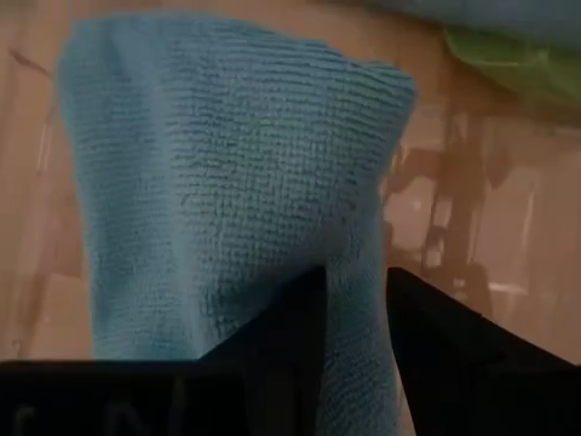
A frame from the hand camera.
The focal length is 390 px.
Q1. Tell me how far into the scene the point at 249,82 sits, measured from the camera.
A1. Depth: 8.7 centimetres.

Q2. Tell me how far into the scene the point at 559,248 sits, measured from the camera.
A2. Depth: 12.8 centimetres.

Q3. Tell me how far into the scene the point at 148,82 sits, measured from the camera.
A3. Depth: 9.5 centimetres.

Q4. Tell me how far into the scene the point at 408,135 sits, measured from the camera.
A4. Depth: 13.6 centimetres.

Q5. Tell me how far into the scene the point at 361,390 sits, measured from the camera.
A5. Depth: 10.0 centimetres.

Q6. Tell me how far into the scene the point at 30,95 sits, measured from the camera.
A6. Depth: 15.1 centimetres.

